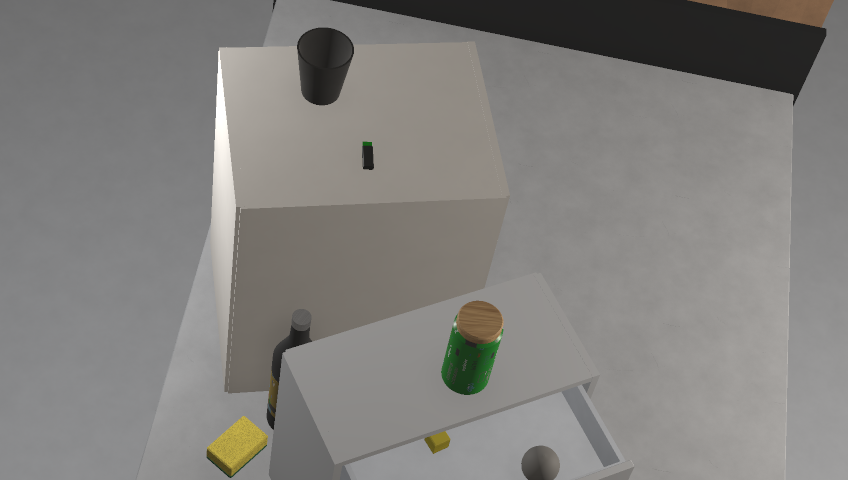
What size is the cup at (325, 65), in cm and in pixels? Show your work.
Actual span: about 11.4 cm
Opposite edges: (325, 28), (325, 104)
Apparent span = 104 - 28 = 76 px
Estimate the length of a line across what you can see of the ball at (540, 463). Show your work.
Actual span: about 5.5 cm
Opposite edges: (521, 463), (559, 463)
Apparent span = 559 - 521 = 38 px
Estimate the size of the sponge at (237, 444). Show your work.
Actual span: about 9.2 cm
Opposite edges: (216, 465), (257, 427)
Apparent span = sqrt((257 - 216)^2 + (465 - 427)^2) = 56 px
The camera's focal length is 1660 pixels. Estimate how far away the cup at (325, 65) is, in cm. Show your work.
Depth = focal length * actual span / apparent span = 1660 * 11.4 / 76 = 249.0 cm
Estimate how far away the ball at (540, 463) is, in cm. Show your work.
Depth = focal length * actual span / apparent span = 1660 * 5.5 / 38 = 240.3 cm
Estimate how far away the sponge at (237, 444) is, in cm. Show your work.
Depth = focal length * actual span / apparent span = 1660 * 9.2 / 56 = 272.7 cm
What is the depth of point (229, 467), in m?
2.679
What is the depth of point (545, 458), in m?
2.409
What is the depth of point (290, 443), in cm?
252.5
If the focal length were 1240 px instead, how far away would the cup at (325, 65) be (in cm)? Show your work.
Depth = focal length * actual span / apparent span = 1240 * 11.4 / 76 = 186.0 cm
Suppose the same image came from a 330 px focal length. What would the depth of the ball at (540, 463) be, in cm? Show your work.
Depth = focal length * actual span / apparent span = 330 * 5.5 / 38 = 47.8 cm
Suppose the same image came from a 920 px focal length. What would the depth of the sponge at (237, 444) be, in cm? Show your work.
Depth = focal length * actual span / apparent span = 920 * 9.2 / 56 = 151.1 cm
